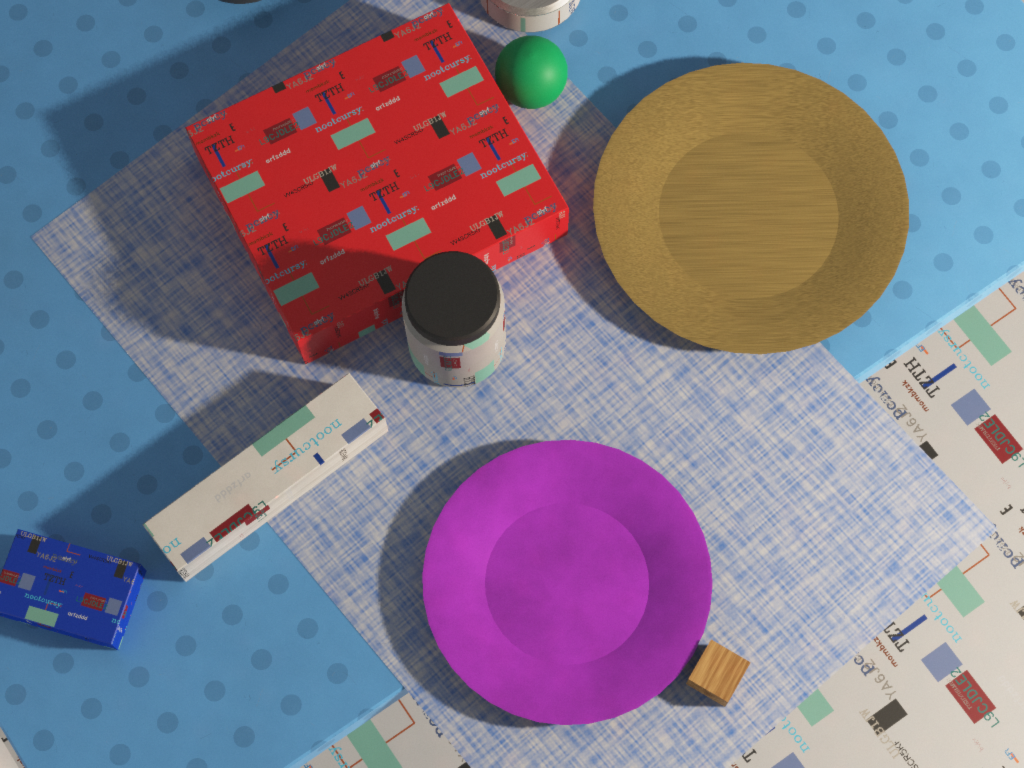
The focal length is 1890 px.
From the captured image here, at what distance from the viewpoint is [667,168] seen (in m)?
1.47

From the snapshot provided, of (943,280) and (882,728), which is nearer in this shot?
(943,280)

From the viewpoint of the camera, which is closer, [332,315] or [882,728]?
[332,315]

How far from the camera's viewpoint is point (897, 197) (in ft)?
4.75

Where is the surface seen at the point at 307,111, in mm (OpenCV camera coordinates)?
(-155, -207, 1437)

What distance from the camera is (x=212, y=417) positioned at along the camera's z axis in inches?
55.86

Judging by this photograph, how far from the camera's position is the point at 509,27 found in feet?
4.95

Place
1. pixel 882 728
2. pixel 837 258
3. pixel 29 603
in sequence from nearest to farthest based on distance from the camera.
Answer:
pixel 29 603
pixel 837 258
pixel 882 728

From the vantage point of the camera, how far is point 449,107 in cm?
143.7

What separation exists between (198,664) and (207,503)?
116 millimetres

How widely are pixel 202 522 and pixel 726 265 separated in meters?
0.44

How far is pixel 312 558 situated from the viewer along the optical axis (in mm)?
1385

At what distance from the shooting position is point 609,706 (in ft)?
4.38

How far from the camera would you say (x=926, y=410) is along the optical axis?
210.6 centimetres

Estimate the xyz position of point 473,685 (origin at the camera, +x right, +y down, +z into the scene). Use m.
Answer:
(-0.027, 0.213, 1.338)

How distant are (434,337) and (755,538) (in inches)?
11.06

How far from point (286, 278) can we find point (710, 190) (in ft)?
1.10

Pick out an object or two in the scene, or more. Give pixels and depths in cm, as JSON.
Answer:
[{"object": "plate", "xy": [567, 582], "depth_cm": 137.4}]
